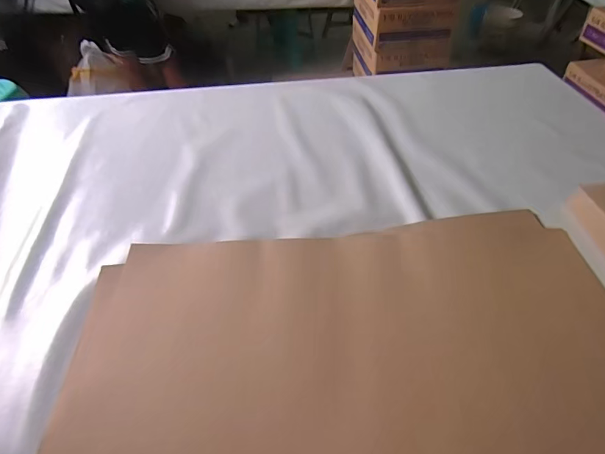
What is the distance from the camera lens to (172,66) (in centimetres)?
205.0

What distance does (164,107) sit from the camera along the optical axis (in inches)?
36.92

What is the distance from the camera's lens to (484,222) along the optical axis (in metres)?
0.640

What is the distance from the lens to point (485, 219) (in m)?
0.646

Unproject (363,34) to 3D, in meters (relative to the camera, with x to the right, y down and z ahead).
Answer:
(0.309, -0.971, 1.752)

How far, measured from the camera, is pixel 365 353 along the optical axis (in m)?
0.535

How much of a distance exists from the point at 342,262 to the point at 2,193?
0.660 metres

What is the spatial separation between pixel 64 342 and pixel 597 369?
73.1cm

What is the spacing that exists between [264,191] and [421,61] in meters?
1.363

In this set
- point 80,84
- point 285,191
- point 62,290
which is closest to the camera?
point 62,290

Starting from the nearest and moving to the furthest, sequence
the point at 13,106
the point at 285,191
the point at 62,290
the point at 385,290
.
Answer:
the point at 385,290 < the point at 62,290 < the point at 285,191 < the point at 13,106

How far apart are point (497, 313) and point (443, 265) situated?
0.344ft

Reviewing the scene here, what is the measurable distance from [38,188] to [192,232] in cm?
34.8

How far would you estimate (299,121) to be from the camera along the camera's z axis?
876 mm

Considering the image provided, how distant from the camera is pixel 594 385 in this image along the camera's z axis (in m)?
0.458

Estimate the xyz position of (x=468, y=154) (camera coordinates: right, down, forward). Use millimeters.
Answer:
(371, -162, 777)

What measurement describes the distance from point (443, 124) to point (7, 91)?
1.528 metres

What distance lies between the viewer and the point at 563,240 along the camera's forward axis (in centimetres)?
60.4

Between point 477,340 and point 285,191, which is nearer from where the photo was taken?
point 477,340

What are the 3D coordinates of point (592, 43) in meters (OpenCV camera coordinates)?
(1.218, -0.771, 1.382)

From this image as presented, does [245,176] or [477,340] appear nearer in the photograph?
[477,340]

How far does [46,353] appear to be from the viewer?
0.570 meters

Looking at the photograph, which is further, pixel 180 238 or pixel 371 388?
pixel 180 238
